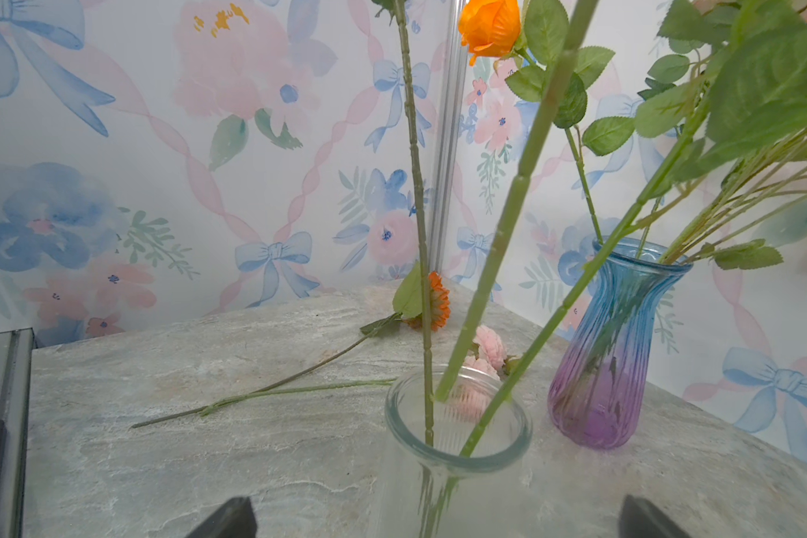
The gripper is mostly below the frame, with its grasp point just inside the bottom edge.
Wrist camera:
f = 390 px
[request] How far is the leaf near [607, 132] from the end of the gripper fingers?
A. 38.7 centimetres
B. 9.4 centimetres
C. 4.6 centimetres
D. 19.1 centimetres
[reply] A
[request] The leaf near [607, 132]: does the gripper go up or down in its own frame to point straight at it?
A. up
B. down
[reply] A
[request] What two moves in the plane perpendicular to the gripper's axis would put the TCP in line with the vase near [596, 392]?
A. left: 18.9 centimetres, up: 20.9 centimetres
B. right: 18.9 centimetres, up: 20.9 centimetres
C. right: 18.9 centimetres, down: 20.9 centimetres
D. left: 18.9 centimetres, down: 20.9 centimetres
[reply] C
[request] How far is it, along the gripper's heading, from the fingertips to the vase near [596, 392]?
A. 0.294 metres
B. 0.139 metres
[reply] A
